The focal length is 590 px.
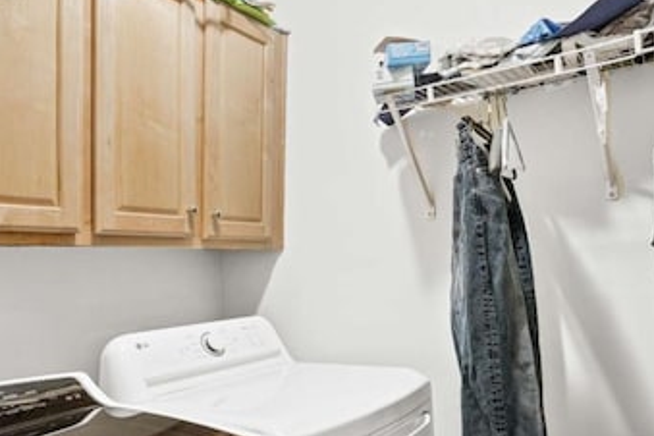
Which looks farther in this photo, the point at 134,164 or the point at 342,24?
the point at 342,24

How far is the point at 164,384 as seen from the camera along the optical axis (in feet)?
5.51

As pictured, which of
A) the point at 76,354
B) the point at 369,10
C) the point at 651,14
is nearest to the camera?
the point at 651,14

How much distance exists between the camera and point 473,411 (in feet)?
4.95

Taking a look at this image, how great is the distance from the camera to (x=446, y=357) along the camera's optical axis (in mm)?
1970

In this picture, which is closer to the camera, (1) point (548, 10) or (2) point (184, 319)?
(1) point (548, 10)

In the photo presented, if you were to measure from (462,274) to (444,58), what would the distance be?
0.67 metres

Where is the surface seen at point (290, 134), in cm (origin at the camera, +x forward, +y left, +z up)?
(235, 15, 32)

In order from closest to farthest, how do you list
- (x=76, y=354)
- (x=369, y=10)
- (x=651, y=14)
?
(x=651, y=14)
(x=76, y=354)
(x=369, y=10)

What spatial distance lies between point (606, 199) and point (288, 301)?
116 centimetres

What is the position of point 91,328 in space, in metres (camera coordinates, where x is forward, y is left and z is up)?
(1.90, 0.80, -0.38)

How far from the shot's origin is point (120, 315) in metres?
2.01

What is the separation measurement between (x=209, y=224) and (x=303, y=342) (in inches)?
24.9

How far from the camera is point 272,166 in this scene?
2288mm

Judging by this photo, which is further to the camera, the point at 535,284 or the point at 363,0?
the point at 363,0

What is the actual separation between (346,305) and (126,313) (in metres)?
0.80

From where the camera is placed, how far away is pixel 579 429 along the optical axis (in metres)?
1.75

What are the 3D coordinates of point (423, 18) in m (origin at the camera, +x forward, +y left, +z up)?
(2.12, -0.32, 0.66)

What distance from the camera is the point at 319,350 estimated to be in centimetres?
221

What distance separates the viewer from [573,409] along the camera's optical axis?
5.77ft

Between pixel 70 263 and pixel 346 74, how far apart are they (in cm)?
119

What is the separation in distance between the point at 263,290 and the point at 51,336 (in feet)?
2.83

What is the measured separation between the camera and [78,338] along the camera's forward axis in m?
1.85
